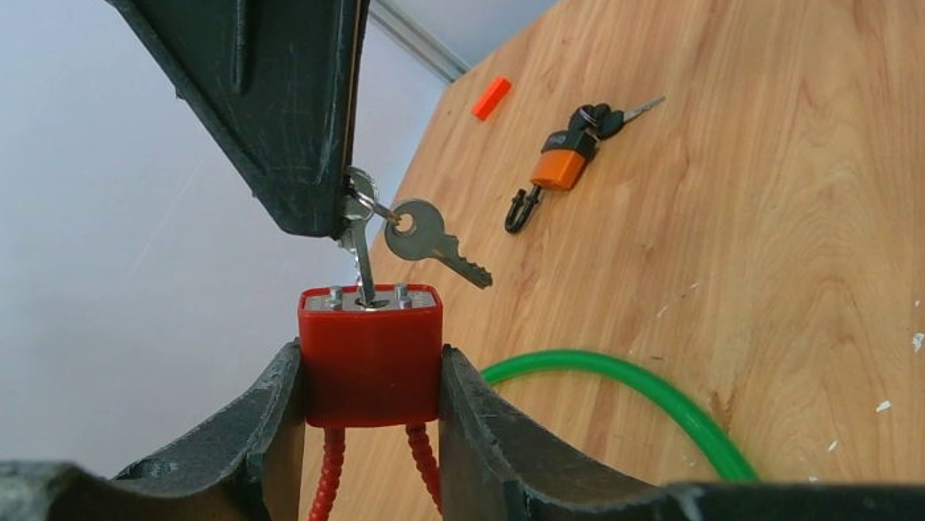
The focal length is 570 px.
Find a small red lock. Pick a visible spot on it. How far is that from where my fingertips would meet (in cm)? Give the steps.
Where the fingertips would meet: at (378, 354), depth ≈ 14.9 cm
Small red lock: at (371, 348), depth ≈ 12.9 cm
Forward = object depth − fingertip depth = 12.9 − 14.9 = -2.0 cm
Right of the fingertips ≈ -0.1 cm
Down from the fingertips ≈ -0.4 cm
Straight-line distance = √(forward² + right² + down²) = √((-2.0)² + (-0.1)² + (-0.4)²) = 2.0 cm
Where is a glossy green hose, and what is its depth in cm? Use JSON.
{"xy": [652, 386], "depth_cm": 26.9}
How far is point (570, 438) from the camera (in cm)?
8.7
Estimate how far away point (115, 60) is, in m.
0.653
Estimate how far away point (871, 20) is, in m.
0.287
